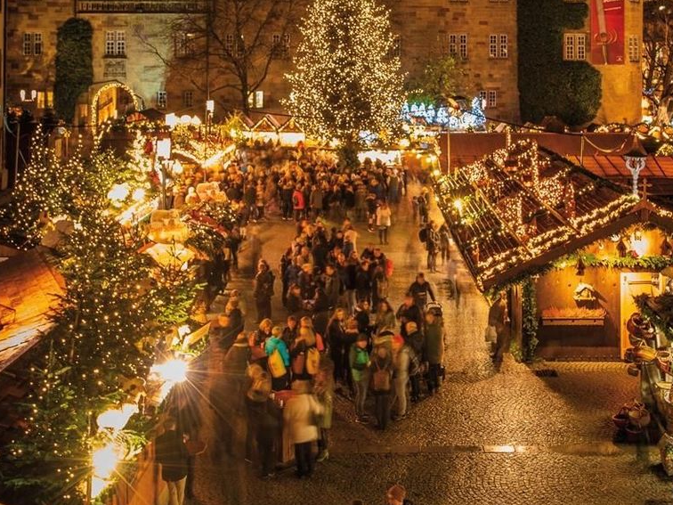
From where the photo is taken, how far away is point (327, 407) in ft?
42.9

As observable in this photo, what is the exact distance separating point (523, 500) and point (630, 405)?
292 centimetres

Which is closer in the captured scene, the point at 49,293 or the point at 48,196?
the point at 49,293

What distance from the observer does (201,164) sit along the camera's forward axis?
36036mm

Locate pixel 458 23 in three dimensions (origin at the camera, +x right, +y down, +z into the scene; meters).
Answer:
(6.51, -12.18, 58.70)

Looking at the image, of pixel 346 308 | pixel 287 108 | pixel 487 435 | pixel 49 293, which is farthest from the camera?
pixel 287 108

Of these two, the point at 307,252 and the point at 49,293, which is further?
the point at 307,252

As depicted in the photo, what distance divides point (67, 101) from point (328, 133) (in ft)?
57.5

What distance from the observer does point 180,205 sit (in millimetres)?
28632

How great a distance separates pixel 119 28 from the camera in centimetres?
5643

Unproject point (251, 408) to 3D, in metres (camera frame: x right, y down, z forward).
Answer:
(-0.99, 1.80, 12.89)

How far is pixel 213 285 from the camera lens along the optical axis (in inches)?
861

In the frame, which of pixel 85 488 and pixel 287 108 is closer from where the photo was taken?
pixel 85 488

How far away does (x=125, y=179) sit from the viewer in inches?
956

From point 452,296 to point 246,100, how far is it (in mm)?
35368

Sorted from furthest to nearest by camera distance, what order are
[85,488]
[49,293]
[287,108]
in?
[287,108], [49,293], [85,488]

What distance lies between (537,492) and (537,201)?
9100 mm

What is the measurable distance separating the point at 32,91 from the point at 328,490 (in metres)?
48.1

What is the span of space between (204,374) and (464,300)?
848 centimetres

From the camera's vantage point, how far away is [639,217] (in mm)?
16170

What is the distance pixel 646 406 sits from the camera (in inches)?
567

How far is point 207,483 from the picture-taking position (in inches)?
495

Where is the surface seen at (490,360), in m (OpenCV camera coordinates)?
(2.50, 1.75, 18.21)
